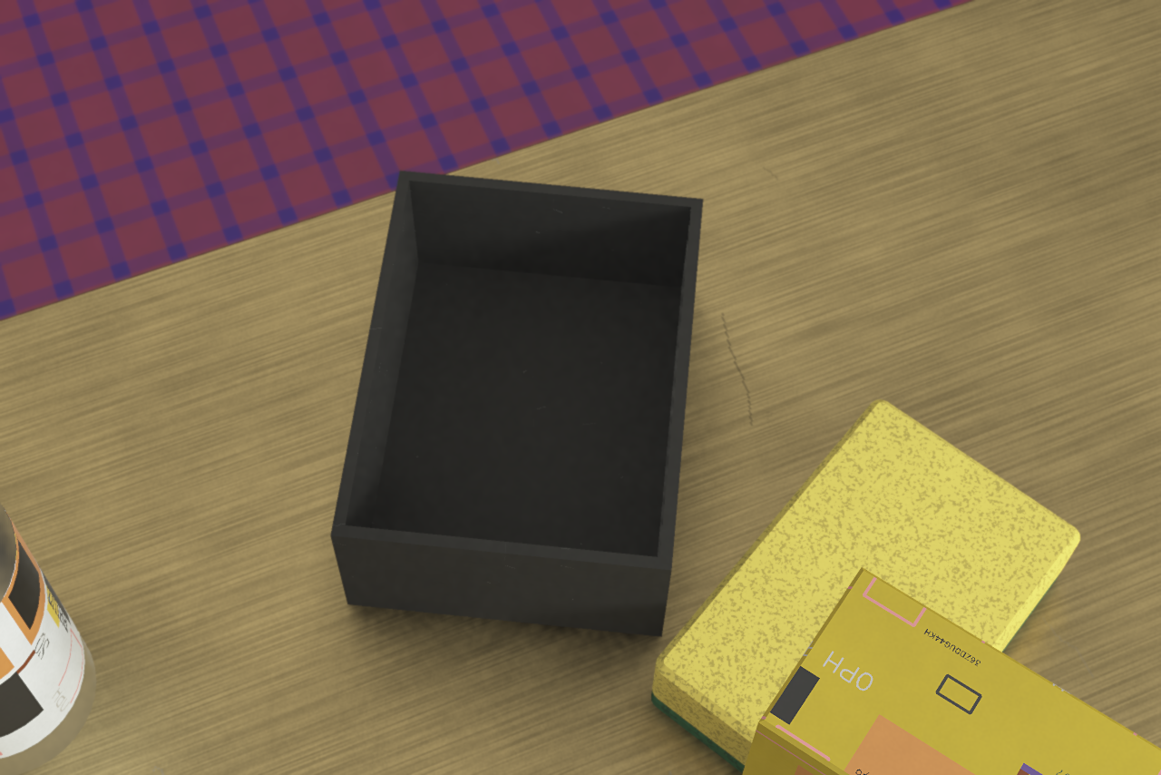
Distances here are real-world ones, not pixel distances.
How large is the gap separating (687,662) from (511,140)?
4.338 feet

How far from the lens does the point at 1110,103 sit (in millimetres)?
613

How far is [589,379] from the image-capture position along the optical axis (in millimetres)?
553

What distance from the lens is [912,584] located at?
19.41 inches

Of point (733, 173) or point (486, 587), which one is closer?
point (486, 587)

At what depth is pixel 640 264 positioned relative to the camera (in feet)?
1.84

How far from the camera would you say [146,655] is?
20.08 inches

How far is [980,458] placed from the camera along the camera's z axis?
1.789 feet

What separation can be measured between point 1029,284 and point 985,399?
0.152 ft

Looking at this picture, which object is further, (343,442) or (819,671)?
(343,442)

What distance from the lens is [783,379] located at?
55.8 cm

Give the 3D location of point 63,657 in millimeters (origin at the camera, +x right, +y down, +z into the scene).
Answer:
(-136, 71, 472)

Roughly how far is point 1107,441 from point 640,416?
142 mm

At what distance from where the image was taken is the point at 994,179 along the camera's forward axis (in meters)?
0.60

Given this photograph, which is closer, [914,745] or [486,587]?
[914,745]

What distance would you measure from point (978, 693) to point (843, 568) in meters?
0.16

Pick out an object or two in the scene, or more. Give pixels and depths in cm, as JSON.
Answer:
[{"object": "sponge", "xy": [842, 526], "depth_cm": 50.1}]

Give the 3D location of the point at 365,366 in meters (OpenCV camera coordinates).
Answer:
(-0.060, -0.006, 0.504)
